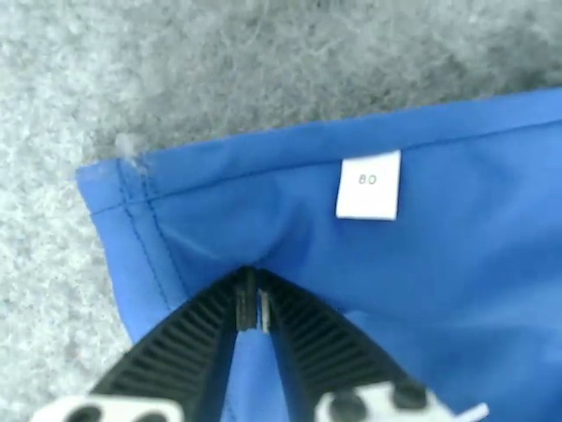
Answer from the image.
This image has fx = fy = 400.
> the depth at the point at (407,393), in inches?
Roughly 3.0 inches.
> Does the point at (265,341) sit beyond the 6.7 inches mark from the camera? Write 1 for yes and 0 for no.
0
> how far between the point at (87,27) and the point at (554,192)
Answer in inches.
Close to 5.0 inches.
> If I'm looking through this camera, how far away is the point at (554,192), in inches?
Looks like 4.0 inches.
